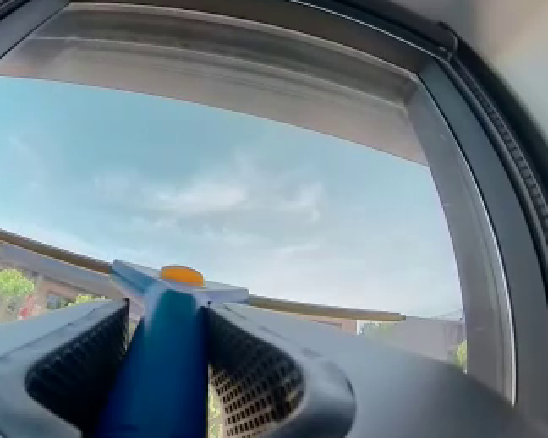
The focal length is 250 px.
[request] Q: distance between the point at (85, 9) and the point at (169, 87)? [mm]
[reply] 262 millimetres
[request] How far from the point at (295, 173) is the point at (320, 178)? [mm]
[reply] 42 millimetres
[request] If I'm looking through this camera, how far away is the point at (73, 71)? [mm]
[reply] 327 millimetres
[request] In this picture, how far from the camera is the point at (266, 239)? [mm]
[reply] 358 millimetres
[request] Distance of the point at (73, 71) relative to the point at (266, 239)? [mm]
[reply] 470 millimetres
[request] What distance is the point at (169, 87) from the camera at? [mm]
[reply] 394 millimetres
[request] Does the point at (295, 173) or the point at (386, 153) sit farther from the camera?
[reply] the point at (386, 153)
